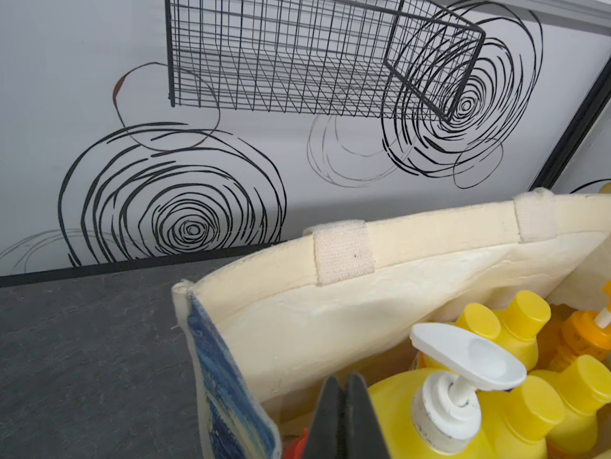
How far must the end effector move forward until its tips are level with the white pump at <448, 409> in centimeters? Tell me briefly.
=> Approx. 5.4 centimeters.
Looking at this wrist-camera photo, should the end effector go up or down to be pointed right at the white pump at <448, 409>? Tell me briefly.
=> Head down to aim at the white pump at <448, 409>.
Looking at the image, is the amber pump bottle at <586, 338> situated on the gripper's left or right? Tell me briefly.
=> Confirmed: right.
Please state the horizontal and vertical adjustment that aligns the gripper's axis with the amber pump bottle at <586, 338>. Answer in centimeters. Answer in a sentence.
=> It's 20.1 centimeters to the right and 14.4 centimeters down in the gripper's frame.
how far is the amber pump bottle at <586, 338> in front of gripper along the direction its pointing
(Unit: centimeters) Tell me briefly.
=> Close to 14.2 centimeters.
